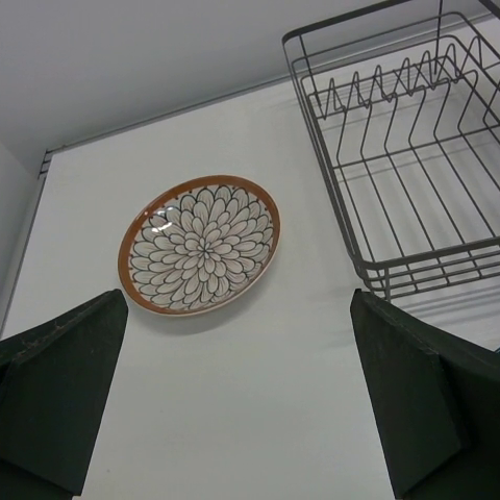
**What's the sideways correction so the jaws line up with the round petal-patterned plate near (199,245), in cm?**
left by 6.1 centimetres

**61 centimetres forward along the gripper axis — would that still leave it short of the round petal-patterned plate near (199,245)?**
no

